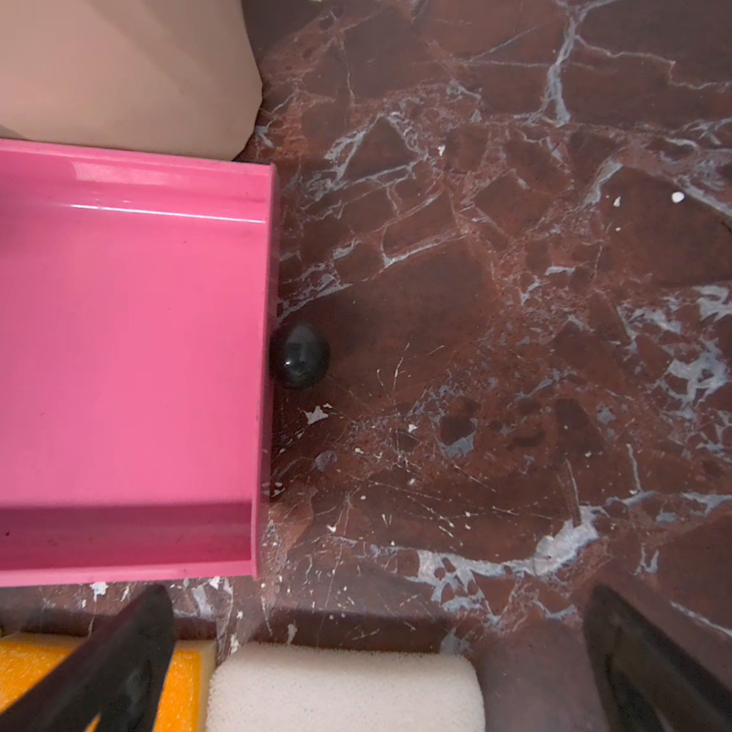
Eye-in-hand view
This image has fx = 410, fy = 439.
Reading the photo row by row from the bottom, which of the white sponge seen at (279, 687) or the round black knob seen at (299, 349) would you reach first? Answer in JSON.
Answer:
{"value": "the white sponge"}
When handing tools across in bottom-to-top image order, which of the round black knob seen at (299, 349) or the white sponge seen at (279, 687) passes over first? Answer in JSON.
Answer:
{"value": "the white sponge"}
